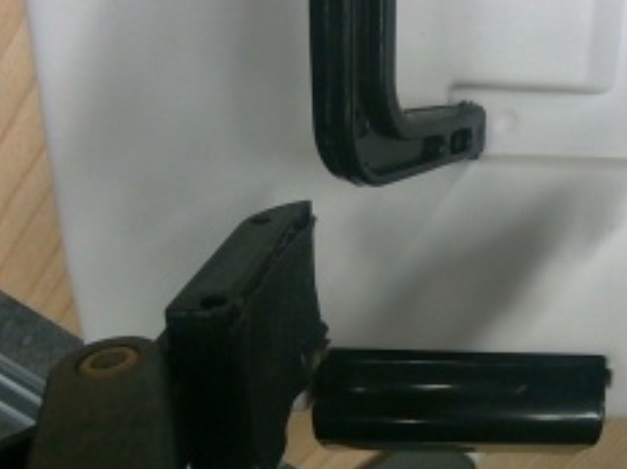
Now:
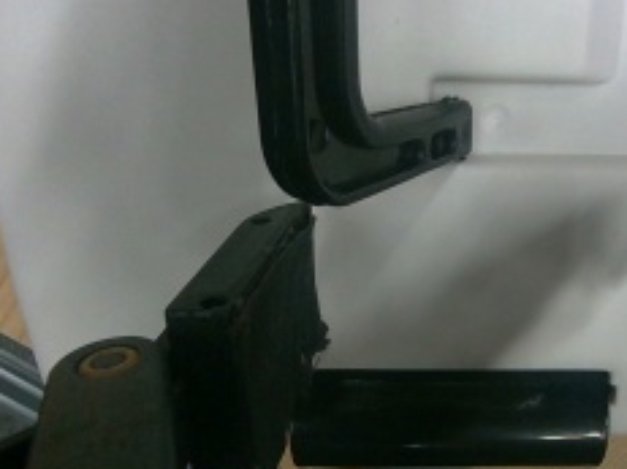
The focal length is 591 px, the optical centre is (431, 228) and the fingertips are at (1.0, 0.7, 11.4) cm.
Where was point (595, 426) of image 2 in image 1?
[593, 408]
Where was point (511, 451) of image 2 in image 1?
[514, 429]
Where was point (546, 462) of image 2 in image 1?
[547, 440]
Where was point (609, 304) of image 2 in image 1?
[605, 293]
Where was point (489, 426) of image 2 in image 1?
[494, 406]
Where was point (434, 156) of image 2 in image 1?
[453, 151]
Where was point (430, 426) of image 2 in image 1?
[438, 404]
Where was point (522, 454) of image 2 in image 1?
[525, 431]
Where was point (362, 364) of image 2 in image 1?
[376, 344]
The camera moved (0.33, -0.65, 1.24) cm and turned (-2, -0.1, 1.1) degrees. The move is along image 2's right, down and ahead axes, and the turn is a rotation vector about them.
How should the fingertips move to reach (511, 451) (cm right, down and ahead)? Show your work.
Same point in image 1: (514, 429)
Lens distortion: small
Without the rotation = (514, 429) rotated by (2, 0.1, -1.1) degrees = (518, 405)
Disparity in y = 405 − 451 = -46 px
Pixels from centre = 405 − 228 = 177 px
Depth = (focal length × move down − pixels from centre × move ahead) ÷ disparity = (591 × (-0.65) − 177 × 1.24) ÷ (-46) = (-384.15 − 219.48) ÷ (-46) = -603.63 ÷ (-46) = 13.1 cm
Right of the camera = (x − centre x) × depth ÷ focal length = (511 − 431) × 13.1 ÷ 591 = 1.8 cm
Down from the camera = (y − centre y) × depth ÷ focal length = (451 − 228) × 13.1 ÷ 591 = 4.9 cm
Offset = (right, down, depth) − fingertips = (1.8, 4.9, 13.1) − (1.0, 0.7, 11.4) = (0.8, 4.2, 1.7) cm
Between the fingers? no
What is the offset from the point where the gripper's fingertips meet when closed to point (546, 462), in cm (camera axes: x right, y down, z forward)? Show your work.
Same point in image 1: (547, 440)
Lens distortion: small
Without the rotation = (547, 440) rotated by (2, 0.1, -1.1) degrees = (551, 415)
Disparity in y = 415 − 462 = -47 px
Pixels from centre = 415 − 228 = 187 px
Depth = (focal length × move down − pixels from centre × move ahead) ÷ disparity = (591 × (-0.65) − 187 × 1.24) ÷ (-47) = (-384.15 − 231.88) ÷ (-47) = -616.03 ÷ (-47) = 13.1 cm
Right of the camera = (x − centre x) × depth ÷ focal length = (546 − 431) × 13.1 ÷ 591 = 2.5 cm
Down from the camera = (y − centre y) × depth ÷ focal length = (462 − 228) × 13.1 ÷ 591 = 5.2 cm
Offset = (right, down, depth) − fingertips = (2.5, 5.2, 13.1) − (1.0, 0.7, 11.4) = (1.5, 4.5, 1.7) cm
Between the fingers? no
